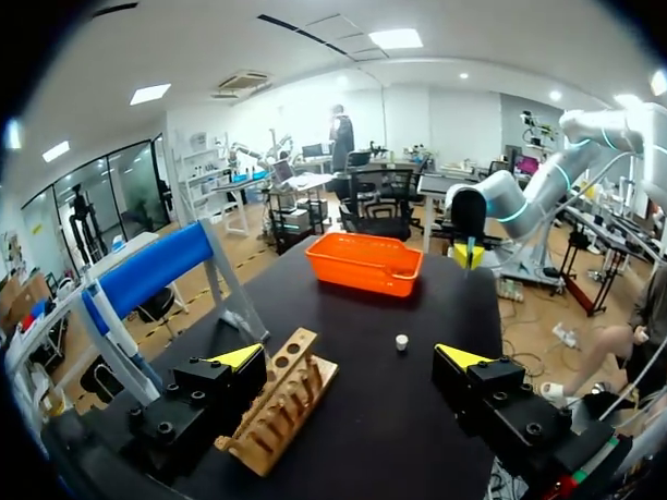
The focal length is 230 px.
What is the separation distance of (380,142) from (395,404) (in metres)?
5.367

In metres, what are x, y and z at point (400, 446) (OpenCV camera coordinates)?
(0.092, 0.281, 0.233)

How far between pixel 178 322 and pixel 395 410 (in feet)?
6.539

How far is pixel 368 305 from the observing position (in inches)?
20.99

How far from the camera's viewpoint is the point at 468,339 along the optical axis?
1.293 ft

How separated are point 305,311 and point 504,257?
2046 mm

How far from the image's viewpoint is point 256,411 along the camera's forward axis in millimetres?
234

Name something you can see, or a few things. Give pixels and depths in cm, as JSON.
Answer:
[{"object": "rack", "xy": [281, 411], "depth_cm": 24.9}]

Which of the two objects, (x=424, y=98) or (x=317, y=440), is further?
(x=424, y=98)

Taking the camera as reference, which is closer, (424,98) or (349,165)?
(349,165)

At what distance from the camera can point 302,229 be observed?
2797 mm

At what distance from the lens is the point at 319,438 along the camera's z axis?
10.23 inches

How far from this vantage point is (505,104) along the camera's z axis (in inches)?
121.92

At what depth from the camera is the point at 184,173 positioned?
144.24 inches

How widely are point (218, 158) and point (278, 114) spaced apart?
84.73 inches

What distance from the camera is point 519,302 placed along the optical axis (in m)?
1.408

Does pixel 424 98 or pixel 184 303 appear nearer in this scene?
pixel 184 303

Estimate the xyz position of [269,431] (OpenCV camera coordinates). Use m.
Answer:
(-0.088, 0.232, 0.223)
